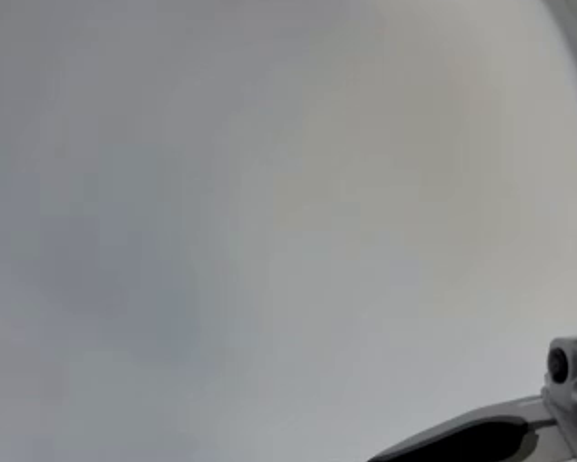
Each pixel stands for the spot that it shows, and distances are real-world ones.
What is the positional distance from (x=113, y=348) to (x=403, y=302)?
310 millimetres

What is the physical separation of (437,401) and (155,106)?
482 mm

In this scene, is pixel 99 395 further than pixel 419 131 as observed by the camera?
No

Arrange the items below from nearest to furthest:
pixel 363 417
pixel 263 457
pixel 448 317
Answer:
pixel 263 457
pixel 363 417
pixel 448 317

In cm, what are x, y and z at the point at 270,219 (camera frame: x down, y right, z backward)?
(-1.2, -1.8, -28.0)

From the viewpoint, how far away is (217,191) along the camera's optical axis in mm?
266

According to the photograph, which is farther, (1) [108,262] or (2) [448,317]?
(2) [448,317]

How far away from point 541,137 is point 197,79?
0.640 meters

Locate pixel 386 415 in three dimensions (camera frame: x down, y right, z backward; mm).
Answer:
(226, 120, -273)

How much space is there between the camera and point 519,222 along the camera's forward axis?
392mm

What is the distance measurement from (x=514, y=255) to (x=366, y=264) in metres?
0.298

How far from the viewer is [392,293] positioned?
305mm

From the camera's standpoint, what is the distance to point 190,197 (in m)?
0.256

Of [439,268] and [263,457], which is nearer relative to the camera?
[263,457]

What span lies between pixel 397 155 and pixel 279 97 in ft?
0.516

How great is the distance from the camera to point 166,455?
0.642 feet

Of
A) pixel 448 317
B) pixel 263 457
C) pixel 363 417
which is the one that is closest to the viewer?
pixel 263 457

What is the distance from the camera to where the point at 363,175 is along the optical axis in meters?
0.327

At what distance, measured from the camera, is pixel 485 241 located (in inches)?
14.19

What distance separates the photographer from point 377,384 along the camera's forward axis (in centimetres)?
27.9

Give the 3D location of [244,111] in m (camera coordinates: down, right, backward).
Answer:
(-0.122, -0.045, -0.291)

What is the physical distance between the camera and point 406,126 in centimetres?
35.6

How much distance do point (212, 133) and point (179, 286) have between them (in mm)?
146
